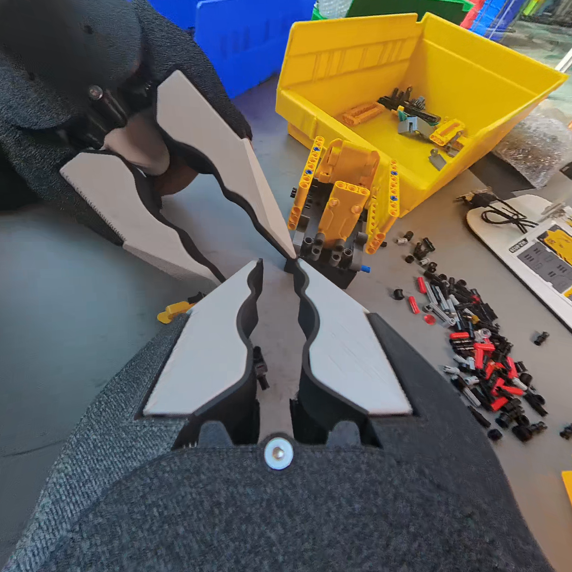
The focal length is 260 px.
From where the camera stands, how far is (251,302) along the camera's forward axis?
0.101 metres

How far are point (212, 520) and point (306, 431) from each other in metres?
0.133

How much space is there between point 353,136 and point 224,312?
25.1 centimetres

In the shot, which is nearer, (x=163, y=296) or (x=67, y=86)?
(x=67, y=86)

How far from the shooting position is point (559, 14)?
4.065 metres

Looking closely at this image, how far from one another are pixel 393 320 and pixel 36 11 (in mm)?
263

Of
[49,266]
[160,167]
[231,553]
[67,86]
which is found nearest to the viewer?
[231,553]

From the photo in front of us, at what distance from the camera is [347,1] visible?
41.5cm

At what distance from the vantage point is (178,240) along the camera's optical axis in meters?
0.124

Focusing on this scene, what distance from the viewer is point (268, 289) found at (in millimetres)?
212

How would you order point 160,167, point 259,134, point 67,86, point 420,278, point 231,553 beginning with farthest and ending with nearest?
point 259,134
point 420,278
point 160,167
point 67,86
point 231,553

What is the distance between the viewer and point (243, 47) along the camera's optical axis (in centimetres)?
31.9

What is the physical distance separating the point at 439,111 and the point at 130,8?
1.562ft

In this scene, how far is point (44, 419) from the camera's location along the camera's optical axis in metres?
0.142

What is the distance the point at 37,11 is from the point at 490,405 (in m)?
0.328

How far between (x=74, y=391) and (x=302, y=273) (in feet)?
0.502

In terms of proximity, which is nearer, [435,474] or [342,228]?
[435,474]

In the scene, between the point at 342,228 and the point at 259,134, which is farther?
the point at 259,134

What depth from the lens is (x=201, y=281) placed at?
13.1cm

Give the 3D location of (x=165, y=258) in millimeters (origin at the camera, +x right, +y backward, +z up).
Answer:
(-58, -123, 14)

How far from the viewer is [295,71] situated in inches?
11.34

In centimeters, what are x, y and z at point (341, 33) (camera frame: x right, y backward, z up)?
(6.4, -29.9, 29.2)

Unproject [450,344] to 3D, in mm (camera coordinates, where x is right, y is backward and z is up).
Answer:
(135, -215, -47)
